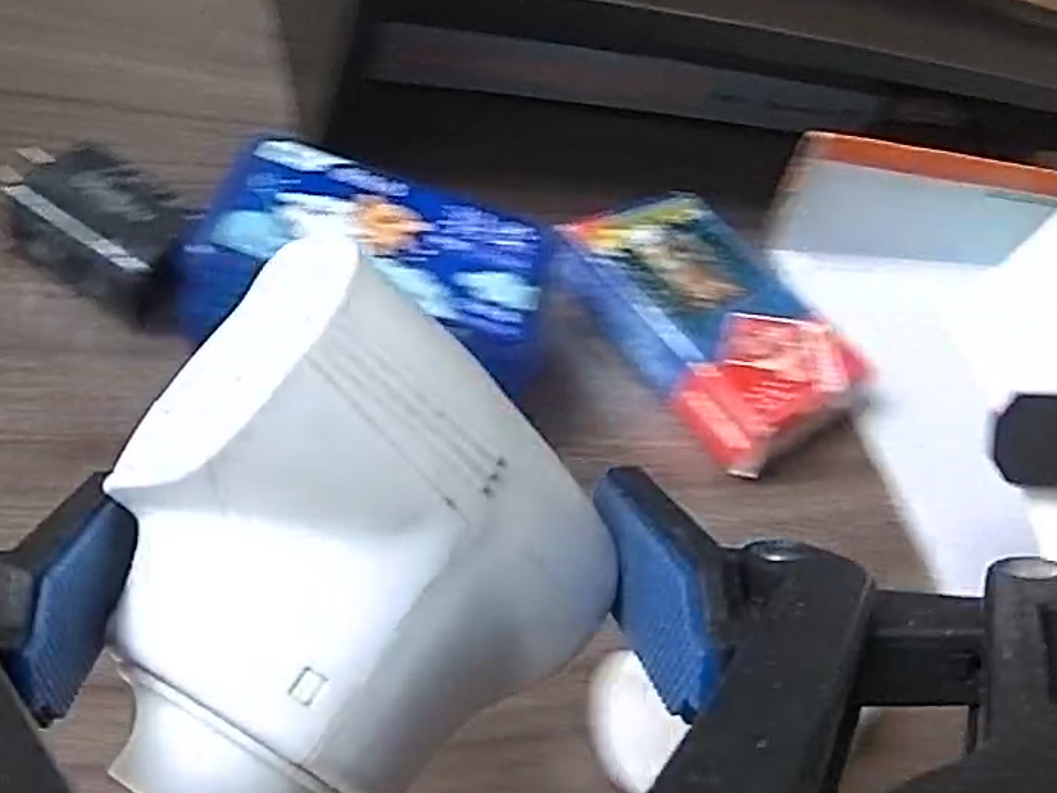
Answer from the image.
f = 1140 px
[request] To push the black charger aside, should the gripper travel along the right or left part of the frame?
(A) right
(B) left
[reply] (B)
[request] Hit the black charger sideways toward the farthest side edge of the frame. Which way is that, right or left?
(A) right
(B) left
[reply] (A)
